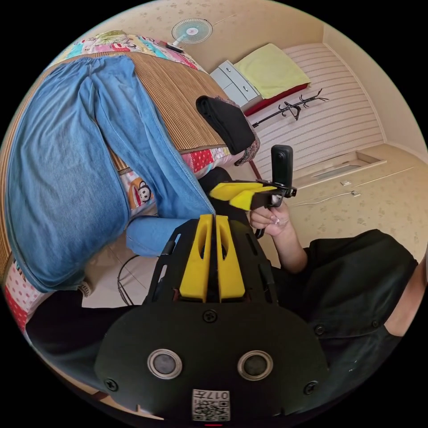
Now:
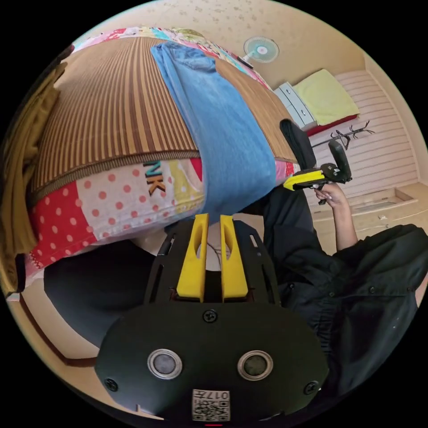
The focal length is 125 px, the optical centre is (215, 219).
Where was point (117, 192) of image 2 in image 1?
out of view
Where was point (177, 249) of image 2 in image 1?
on the gripper
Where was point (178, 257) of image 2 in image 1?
on the gripper
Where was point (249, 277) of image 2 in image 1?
on the gripper
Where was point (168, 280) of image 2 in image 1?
on the gripper
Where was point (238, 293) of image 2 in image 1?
on the gripper
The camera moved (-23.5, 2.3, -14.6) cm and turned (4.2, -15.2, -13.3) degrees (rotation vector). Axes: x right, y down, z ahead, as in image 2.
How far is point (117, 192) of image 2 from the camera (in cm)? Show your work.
Same point in image 1: out of view, so can't triangulate
Depth by eye ≈ 14.1 cm
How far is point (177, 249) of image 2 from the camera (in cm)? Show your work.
Same point in image 1: it moves with the camera, so can't triangulate
Depth by eye ≈ 8.5 cm
